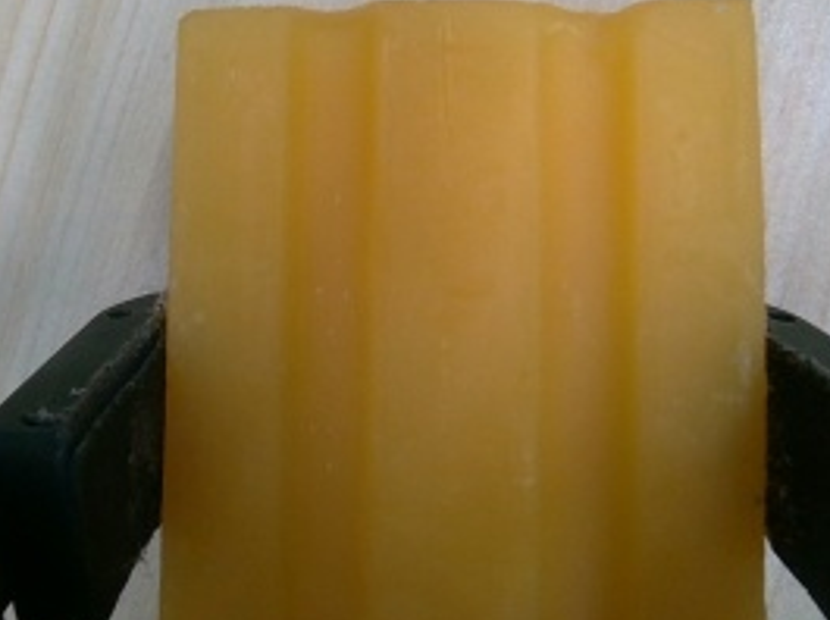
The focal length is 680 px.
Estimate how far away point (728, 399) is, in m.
0.075
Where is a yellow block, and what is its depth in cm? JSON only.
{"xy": [465, 336], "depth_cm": 7.2}
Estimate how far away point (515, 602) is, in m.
0.073
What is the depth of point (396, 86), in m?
0.074
